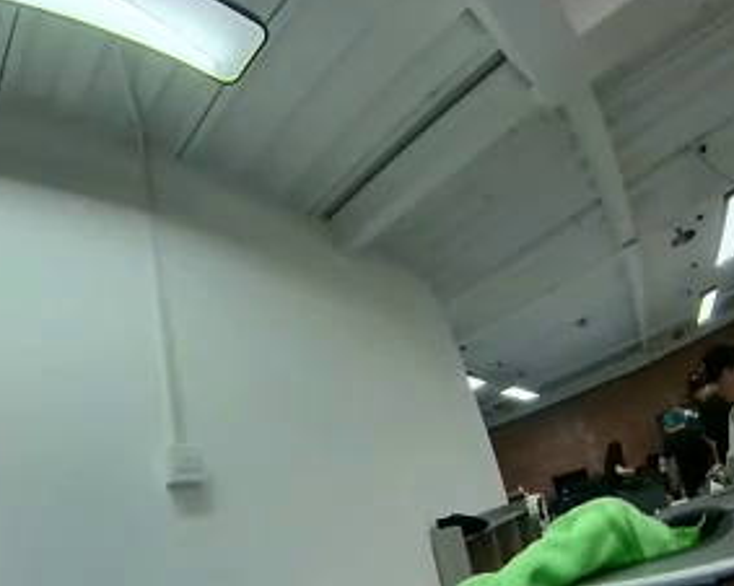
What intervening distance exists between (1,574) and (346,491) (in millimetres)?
921

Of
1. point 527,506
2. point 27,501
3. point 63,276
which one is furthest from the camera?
point 527,506

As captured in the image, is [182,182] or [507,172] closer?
[182,182]

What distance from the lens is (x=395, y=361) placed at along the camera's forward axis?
1718mm

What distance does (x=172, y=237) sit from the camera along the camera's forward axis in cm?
112.7

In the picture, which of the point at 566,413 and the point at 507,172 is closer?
the point at 507,172

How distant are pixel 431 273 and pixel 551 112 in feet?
3.828

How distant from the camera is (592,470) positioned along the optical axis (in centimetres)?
507.3

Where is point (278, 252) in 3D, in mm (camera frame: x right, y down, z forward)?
(-324, -159, 1501)

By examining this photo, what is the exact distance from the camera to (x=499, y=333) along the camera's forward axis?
384.9 cm

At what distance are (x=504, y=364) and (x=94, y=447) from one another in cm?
460.6

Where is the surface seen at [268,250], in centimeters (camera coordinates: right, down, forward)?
(-35.4, -16.7, 146.3)

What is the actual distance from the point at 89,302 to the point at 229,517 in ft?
2.026

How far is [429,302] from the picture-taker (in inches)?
96.11

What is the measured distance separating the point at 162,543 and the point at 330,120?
61.21 inches

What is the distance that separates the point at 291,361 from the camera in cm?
120.2

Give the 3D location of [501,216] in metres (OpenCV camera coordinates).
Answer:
(0.778, -0.454, 2.422)

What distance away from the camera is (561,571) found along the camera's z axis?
0.519 feet

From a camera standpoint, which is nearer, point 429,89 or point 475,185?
point 429,89

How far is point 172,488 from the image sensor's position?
2.218 ft

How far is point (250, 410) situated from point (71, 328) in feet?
1.634

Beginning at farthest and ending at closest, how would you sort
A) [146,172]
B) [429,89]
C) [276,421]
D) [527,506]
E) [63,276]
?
[527,506] > [429,89] > [146,172] > [276,421] > [63,276]

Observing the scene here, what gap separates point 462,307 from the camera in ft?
10.453
